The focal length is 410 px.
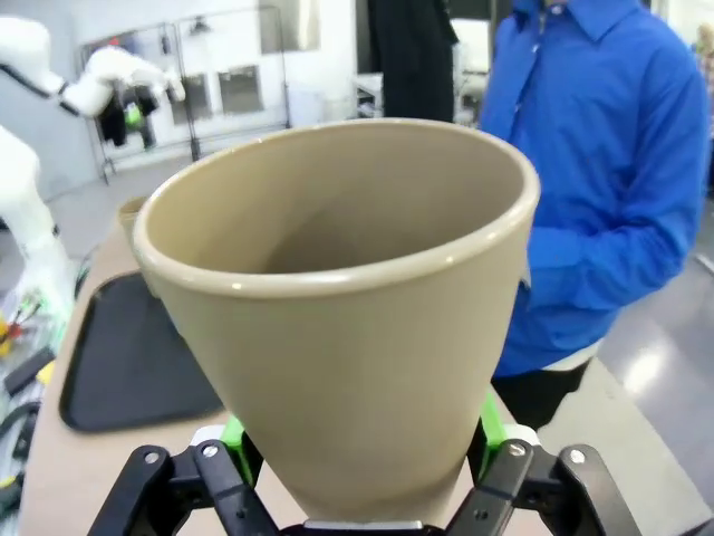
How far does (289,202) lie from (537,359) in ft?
1.946

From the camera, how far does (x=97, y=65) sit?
72.0cm

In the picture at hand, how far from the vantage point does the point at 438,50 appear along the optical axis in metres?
1.894

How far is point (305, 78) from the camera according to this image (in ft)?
12.423

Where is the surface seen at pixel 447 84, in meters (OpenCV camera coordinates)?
(0.467, -1.068, 2.022)

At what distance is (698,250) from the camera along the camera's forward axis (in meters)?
2.364

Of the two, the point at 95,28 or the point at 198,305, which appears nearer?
the point at 198,305

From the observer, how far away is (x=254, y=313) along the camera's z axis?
0.058 metres

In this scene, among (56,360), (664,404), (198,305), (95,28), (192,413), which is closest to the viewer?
(198,305)

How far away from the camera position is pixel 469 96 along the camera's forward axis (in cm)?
315.8

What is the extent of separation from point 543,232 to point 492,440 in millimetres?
432

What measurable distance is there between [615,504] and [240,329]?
88 millimetres

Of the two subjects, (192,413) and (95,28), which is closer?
(192,413)

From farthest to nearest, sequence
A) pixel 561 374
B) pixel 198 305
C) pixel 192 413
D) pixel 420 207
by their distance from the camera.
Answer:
1. pixel 561 374
2. pixel 192 413
3. pixel 420 207
4. pixel 198 305

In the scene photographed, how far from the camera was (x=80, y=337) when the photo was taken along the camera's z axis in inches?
20.32

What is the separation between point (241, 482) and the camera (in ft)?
0.283

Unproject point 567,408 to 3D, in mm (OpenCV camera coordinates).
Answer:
(824, 521, 1436)

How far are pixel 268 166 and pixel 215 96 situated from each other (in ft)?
13.641

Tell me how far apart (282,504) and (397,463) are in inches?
12.59

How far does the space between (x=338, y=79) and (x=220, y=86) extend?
1229 millimetres

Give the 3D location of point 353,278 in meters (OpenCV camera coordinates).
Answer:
(-0.001, 0.000, 0.055)

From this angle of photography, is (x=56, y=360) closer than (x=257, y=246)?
No

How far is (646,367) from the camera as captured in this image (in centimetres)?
155.7
